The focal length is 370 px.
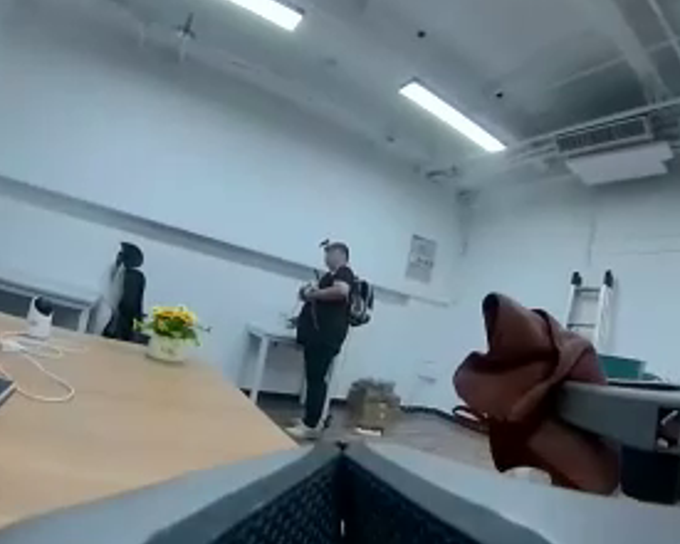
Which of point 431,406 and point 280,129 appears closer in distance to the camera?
point 280,129

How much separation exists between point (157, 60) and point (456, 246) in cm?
410.2

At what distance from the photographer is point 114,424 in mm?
516

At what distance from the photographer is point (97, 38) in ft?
8.793

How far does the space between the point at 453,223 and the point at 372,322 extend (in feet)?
5.874

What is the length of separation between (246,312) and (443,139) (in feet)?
9.533

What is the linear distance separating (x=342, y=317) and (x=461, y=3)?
2616 millimetres

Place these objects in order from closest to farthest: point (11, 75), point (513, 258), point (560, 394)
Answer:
point (560, 394) → point (11, 75) → point (513, 258)

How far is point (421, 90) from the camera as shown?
2.628m

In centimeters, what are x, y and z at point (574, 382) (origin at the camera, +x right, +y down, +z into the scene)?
(15.6, 7.4, 22.0)

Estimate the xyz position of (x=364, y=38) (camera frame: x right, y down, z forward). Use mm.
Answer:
(194, -1814, 2605)

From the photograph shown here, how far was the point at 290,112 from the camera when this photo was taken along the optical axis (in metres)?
3.654

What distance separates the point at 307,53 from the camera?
309.9 centimetres

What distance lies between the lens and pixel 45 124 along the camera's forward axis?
255.0 centimetres

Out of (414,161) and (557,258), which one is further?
(414,161)

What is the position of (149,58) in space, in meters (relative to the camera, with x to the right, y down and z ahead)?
(-1.753, -1.972, 2.934)

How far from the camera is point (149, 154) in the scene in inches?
118.75

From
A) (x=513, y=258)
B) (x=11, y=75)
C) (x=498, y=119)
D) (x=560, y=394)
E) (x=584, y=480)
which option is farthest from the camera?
(x=513, y=258)

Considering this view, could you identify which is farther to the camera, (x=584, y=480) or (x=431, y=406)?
(x=431, y=406)

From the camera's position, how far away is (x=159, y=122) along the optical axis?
303.6 cm

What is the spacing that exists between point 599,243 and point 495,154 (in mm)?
1463

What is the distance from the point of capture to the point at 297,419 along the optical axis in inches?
127.04

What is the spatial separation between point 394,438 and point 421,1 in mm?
3711
